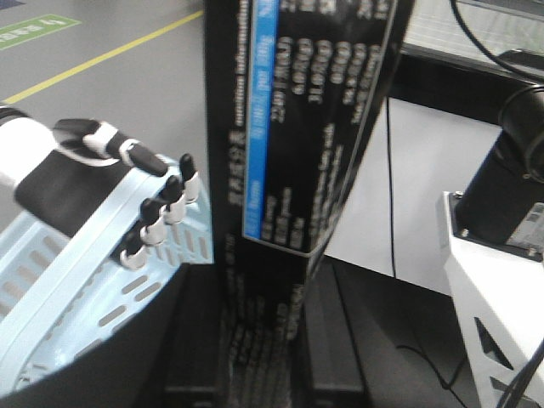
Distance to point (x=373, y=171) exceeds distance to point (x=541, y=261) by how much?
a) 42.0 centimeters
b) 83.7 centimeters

a) 42.0 centimeters

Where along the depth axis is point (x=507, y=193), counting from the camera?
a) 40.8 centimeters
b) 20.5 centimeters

a) 40.8 centimeters

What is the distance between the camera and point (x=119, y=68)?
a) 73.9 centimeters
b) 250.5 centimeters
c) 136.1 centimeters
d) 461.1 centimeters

b) 250.5 centimeters

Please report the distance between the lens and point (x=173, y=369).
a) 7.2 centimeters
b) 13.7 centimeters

a) 7.2 centimeters

